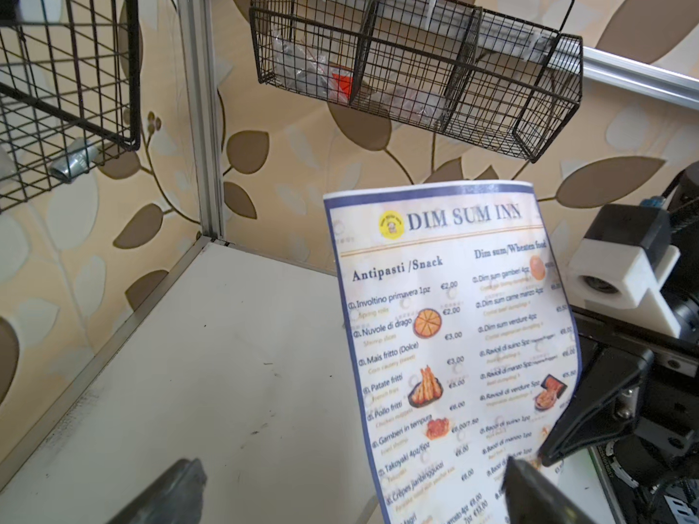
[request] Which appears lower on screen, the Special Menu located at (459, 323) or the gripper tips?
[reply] the gripper tips
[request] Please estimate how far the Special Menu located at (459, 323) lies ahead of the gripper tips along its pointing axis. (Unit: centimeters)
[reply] 8.7 cm
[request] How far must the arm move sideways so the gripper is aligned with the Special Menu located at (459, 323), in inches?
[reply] right: 2.3 in
